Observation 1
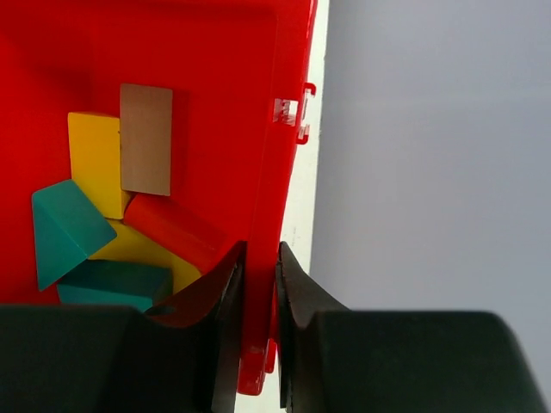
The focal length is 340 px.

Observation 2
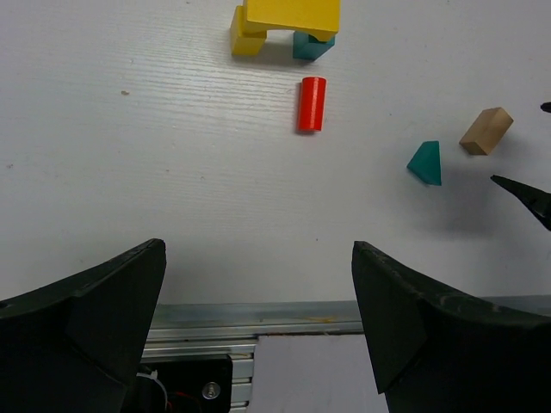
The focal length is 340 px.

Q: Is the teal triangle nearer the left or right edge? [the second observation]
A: Right
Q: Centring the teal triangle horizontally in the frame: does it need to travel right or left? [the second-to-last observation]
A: Right
